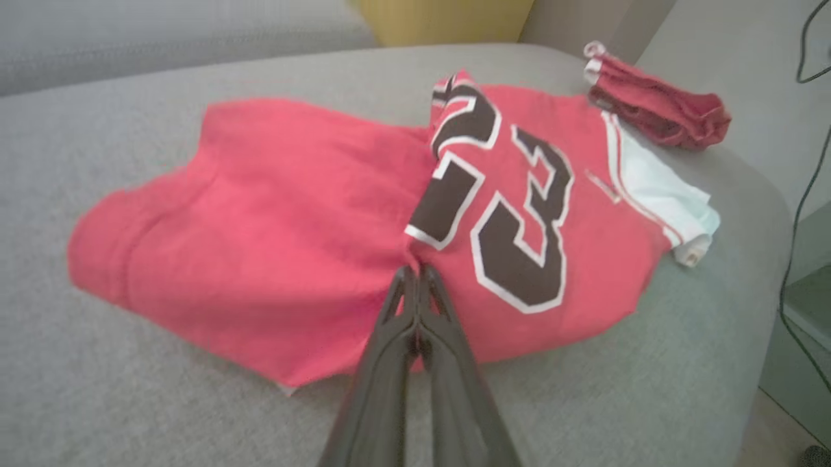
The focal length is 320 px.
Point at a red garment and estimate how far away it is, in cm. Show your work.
Pixel: (682, 119)
Edges: (585, 74), (725, 135)
Apparent span = sqrt((725 - 585)^2 + (135 - 74)^2) = 153 px
True span ≈ 16.1 cm
Distance = focal length * true span / apparent span = 320 * 16.1 / 153 = 33.7 cm
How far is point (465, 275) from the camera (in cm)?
10.6
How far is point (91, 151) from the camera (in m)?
0.181
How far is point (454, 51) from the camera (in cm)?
42.0
